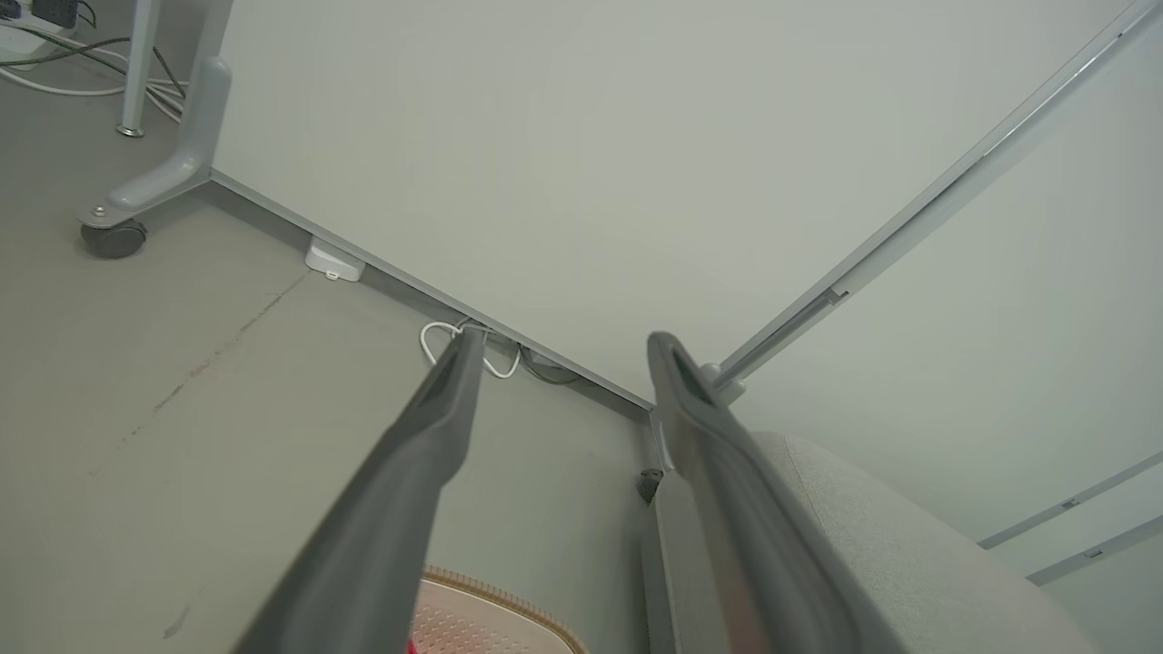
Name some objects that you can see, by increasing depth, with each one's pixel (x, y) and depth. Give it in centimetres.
1. beige fabric chair: [940, 592], 47.3 cm
2. white rolling whiteboard: [589, 179], 67.6 cm
3. white rolling whiteboard: [1008, 366], 86.6 cm

